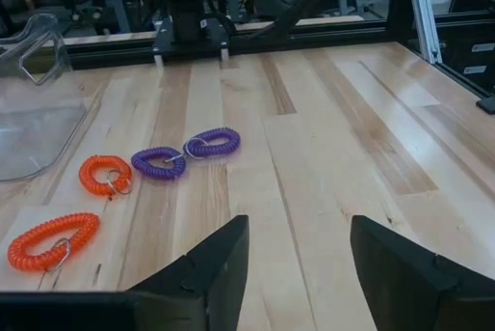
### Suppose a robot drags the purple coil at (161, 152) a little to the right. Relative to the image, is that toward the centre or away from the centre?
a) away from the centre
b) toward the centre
b) toward the centre

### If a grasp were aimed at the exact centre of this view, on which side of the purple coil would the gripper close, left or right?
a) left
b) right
b) right

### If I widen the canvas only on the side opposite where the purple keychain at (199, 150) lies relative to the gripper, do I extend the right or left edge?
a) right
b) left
a) right

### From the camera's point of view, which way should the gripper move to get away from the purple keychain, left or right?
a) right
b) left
a) right

